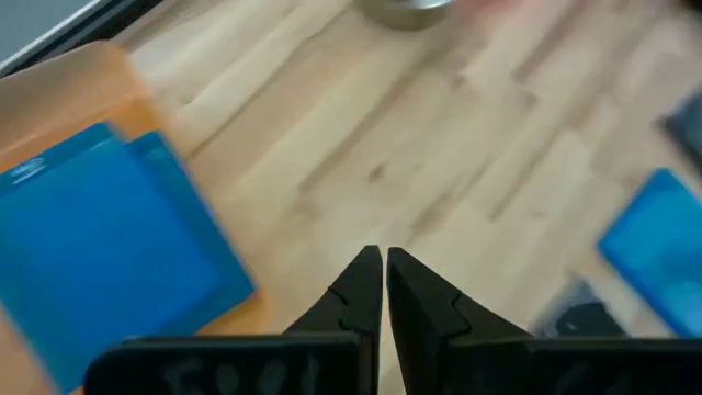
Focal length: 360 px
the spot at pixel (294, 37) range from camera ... 37cm
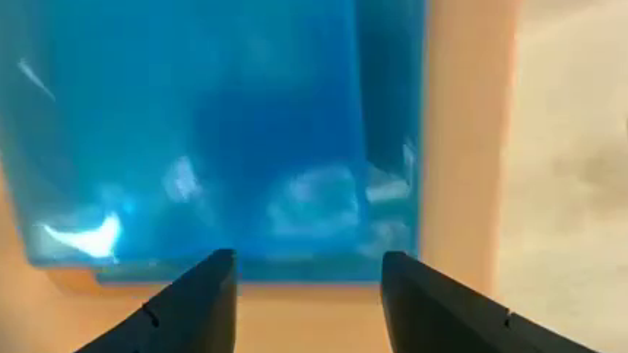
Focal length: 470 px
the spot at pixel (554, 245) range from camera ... 20cm
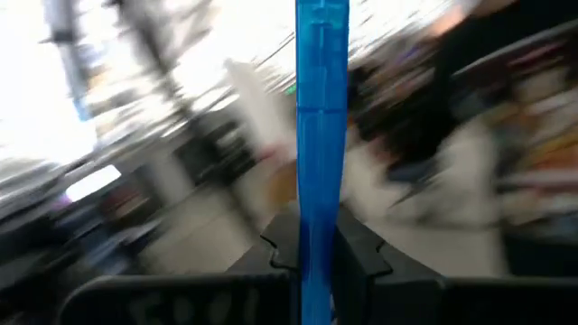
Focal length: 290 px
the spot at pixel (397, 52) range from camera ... 289cm
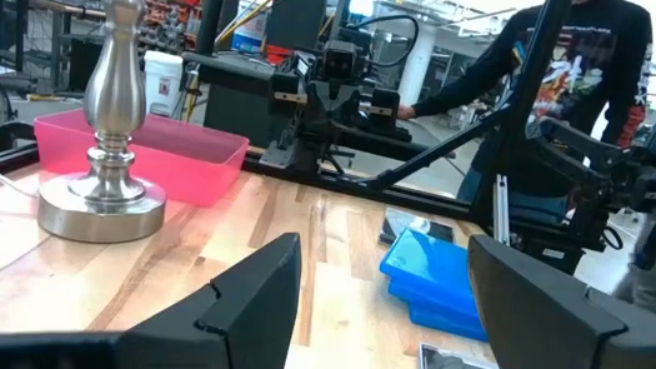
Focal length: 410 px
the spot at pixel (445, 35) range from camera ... 401cm
